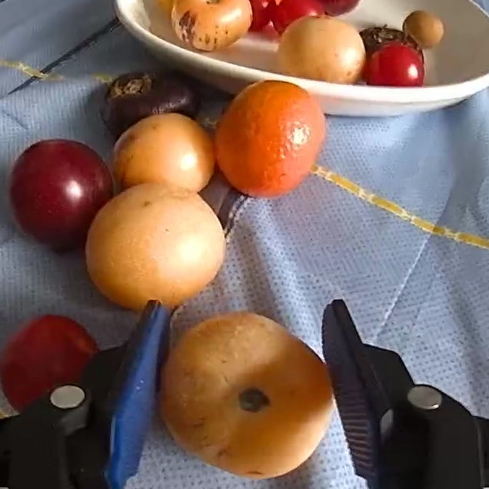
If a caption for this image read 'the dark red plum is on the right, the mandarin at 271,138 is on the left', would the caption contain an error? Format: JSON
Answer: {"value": "yes"}
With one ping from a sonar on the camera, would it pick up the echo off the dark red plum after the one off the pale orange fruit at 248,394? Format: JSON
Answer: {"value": "yes"}
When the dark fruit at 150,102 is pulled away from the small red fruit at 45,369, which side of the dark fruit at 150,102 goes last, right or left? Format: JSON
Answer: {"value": "left"}
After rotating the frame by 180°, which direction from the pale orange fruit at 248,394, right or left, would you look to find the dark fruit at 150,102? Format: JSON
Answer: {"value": "right"}
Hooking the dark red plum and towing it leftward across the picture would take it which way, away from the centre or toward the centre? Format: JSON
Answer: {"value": "away from the centre"}
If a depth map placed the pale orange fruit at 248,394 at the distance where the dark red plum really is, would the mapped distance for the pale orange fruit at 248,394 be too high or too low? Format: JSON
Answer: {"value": "too high"}
